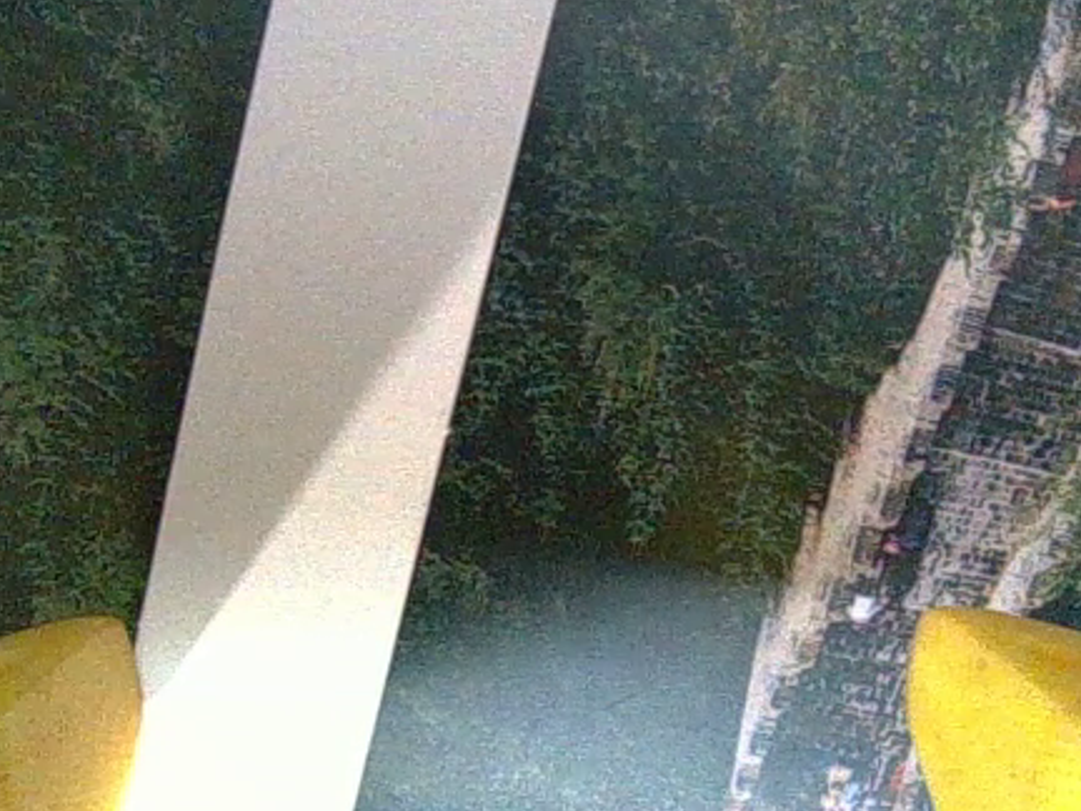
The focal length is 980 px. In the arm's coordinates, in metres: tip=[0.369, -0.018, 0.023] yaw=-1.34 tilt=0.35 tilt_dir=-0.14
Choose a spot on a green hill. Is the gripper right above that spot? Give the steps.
Green hill: at (746, 176)
Spot straight below the gripper: (505, 598)
Offset right in the picture ≈ 0.026 m
Offset up in the picture ≈ 0.046 m
Picture right, in the arm's axes = (cos(yaw), sin(yaw)) = (cos(-1.34), sin(-1.34)) = (0.229, -0.973)
Picture up, in the arm's axes = (-sin(yaw), cos(yaw)) = (0.973, 0.229)
Move = offset right × picture right + offset up × picture up = 0.026 × (0.229, -0.973) + 0.046 × (0.973, 0.229) = (0.051, -0.015) m
Goal = tip + move = (0.369, -0.018) + (0.051, -0.015) = (0.420, -0.033) m
Length of the move = √(0.051² + (-0.015)²) = 0.053 m
Lined up (within 0.02 m)? 0.053 ≥ 0.02, so no
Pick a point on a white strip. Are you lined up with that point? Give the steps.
White strip: at (371, 251)
Spot straight below the gripper: (505, 598)
Offset right in the picture ≈ -0.013 m
Offset up in the picture ≈ 0.039 m
Picture right, in the arm's axes = (cos(yaw), sin(yaw)) = (cos(-1.34), sin(-1.34)) = (0.229, -0.973)
Picture up, in the arm's axes = (-sin(yaw), cos(yaw)) = (0.973, 0.229)
Move = offset right × picture right + offset up × picture up = -0.013 × (0.229, -0.973) + 0.039 × (0.973, 0.229) = (0.035, 0.022) m
Goal = tip + move = (0.369, -0.018) + (0.035, 0.022) = (0.404, 0.004) m
Length of the move = √(0.035² + 0.022²) = 0.041 m
Lined up (within 0.02 m)? 0.041 ≥ 0.02, so no
